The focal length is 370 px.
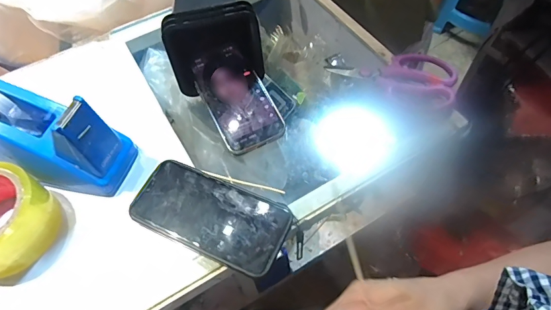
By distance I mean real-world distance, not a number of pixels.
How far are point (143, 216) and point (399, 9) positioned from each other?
0.606 m

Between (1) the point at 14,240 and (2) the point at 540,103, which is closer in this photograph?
(1) the point at 14,240

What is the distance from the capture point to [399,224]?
109.7cm

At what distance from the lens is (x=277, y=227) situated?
362mm

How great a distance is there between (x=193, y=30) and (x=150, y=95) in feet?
0.414

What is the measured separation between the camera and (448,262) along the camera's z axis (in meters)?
1.055

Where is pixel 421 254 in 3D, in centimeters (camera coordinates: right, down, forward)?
(42.5, 28.8, 107.2)

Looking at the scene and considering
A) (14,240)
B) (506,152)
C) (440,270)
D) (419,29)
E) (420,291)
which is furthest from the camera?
(440,270)

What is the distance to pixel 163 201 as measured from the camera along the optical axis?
1.252 feet

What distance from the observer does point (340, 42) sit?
56.1cm

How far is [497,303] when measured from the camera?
10.30 inches

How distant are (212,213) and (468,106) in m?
0.733

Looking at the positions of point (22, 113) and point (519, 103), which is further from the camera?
point (519, 103)

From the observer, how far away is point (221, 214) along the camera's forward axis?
37.2cm

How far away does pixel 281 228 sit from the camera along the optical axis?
0.362m

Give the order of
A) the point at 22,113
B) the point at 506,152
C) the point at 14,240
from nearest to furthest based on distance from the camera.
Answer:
the point at 14,240 → the point at 22,113 → the point at 506,152

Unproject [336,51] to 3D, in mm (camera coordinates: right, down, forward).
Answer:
(96, -165, 585)

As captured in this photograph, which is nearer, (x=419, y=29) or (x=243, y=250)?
(x=243, y=250)

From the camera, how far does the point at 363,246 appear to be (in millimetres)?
1105

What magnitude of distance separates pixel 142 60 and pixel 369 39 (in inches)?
12.73

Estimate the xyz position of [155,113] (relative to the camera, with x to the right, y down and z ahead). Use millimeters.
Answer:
(-152, -52, 467)

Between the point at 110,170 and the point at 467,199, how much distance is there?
3.020ft

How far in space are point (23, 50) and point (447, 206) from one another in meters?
1.295
